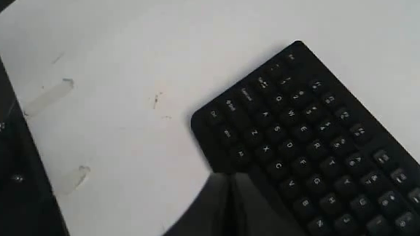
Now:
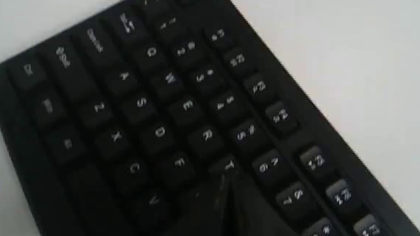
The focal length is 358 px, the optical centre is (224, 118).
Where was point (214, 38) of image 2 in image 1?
[314, 87]
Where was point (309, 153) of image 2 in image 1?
[378, 153]
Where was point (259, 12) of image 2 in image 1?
[341, 64]
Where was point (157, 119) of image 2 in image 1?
[287, 138]
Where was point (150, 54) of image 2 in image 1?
[278, 99]
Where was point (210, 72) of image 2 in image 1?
[314, 108]
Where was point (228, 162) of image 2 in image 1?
[330, 160]
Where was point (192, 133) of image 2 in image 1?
[308, 145]
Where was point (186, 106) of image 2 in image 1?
[302, 129]
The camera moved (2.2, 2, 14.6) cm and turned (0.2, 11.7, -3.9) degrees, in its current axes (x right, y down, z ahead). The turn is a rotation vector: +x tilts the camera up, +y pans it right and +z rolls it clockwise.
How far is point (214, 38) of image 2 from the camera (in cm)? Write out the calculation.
In image 1: (314, 87)
Lens distortion: small
Corrected for the turn = (314, 87) rotated by (-0.2, -11.7, 3.9) degrees = (241, 93)
Disparity in y = 93 - 38 = 55 px
Pixels from centre = 93 - 118 = -25 px
Depth = (focal length * move down - pixels from centre * move ahead) / disparity = (358 * 2 - (-25) * 14.6) / 55 = (716 - (-365)) / 55 = 1081 / 55 = 19.7 cm
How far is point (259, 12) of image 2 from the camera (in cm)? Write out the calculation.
In image 1: (341, 64)
Lens distortion: small
Corrected for the turn = (341, 64) rotated by (-0.2, -11.7, 3.9) degrees = (267, 73)
Disparity in y = 73 - 12 = 61 px
Pixels from centre = 73 - 118 = -45 px
Depth = (focal length * move down - pixels from centre * move ahead) / disparity = (358 * 2 - (-45) * 14.6) / 61 = (716 - (-657)) / 61 = 1373 / 61 = 22.5 cm
